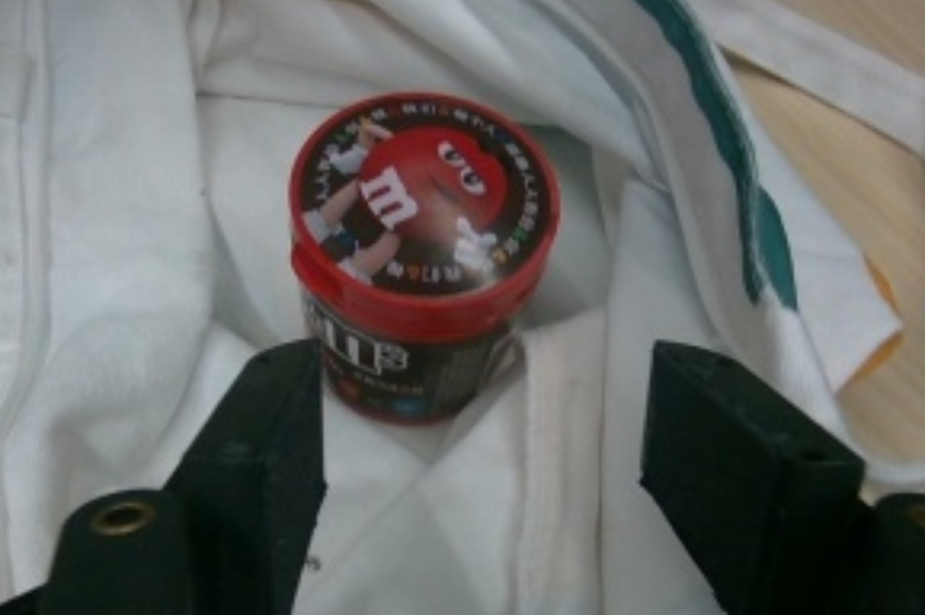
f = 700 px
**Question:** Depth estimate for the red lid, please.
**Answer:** Somewhere near 161 millimeters.

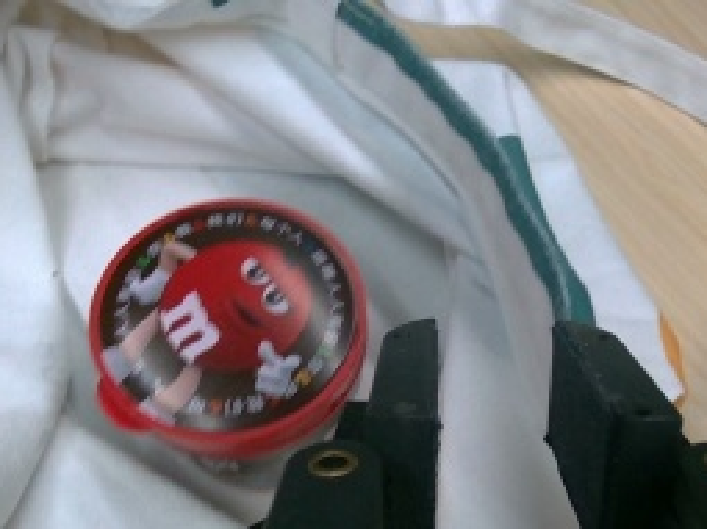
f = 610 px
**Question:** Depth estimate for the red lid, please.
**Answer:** Somewhere near 142 millimeters.

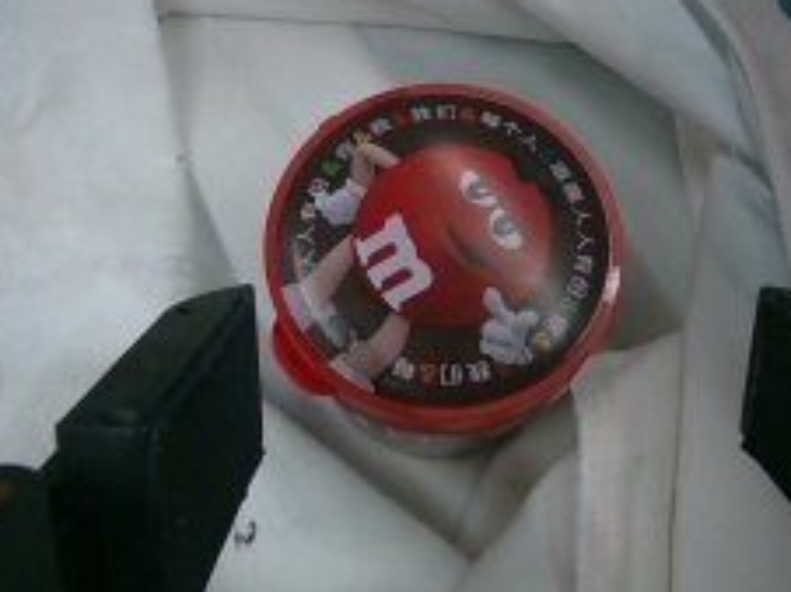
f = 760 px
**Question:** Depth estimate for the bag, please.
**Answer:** Somewhere near 206 millimeters.

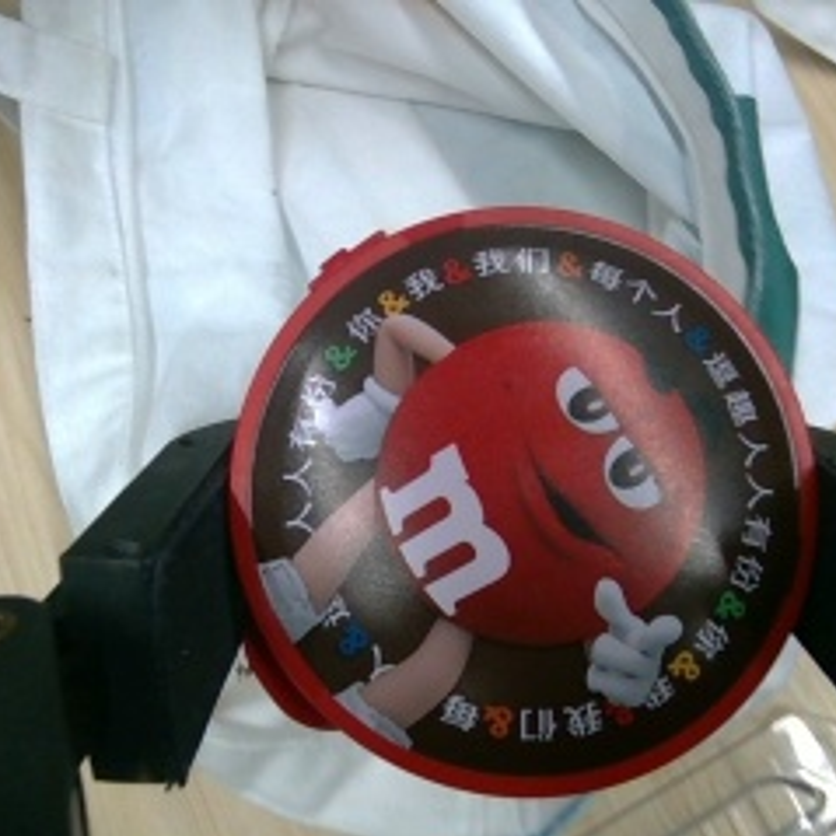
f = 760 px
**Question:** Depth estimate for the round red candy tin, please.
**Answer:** Somewhere near 79 millimeters.

